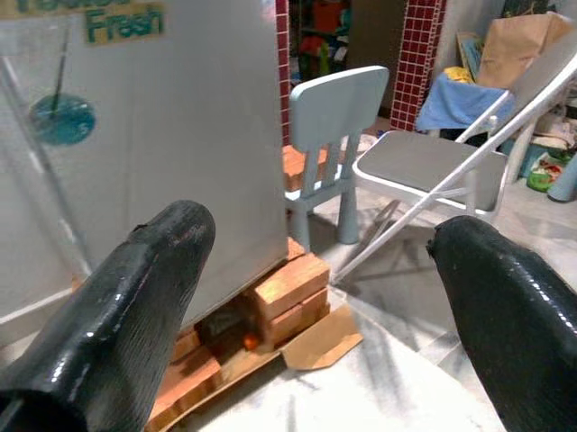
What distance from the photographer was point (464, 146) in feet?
3.413

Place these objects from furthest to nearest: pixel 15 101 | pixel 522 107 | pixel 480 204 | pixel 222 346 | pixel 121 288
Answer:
pixel 222 346 > pixel 480 204 > pixel 522 107 > pixel 15 101 > pixel 121 288

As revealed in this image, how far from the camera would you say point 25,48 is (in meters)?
0.417

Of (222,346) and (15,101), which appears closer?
(15,101)

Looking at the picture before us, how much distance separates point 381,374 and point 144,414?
92.1 cm

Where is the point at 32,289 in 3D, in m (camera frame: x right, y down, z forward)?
(-0.690, 0.209, 0.979)

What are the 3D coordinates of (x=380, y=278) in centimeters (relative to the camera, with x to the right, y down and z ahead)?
(28.2, 20.6, 112.8)

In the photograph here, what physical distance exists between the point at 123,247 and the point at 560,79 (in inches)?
31.41

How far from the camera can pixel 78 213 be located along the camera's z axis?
52.4cm

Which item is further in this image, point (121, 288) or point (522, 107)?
point (522, 107)

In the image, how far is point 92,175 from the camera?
0.517m

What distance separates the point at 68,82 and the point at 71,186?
0.139 metres

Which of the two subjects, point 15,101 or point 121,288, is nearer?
point 121,288

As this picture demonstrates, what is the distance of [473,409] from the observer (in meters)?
0.812

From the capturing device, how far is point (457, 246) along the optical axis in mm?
91

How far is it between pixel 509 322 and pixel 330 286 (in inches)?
41.89

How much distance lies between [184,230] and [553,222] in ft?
5.172

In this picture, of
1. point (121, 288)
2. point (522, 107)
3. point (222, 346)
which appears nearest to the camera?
point (121, 288)

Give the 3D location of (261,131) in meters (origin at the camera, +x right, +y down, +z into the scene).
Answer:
(-0.055, -0.159, 0.723)

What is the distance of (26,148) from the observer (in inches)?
18.08

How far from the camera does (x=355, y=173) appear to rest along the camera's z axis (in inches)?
36.20

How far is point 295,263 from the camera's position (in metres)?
0.942

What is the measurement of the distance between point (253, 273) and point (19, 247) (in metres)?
0.604
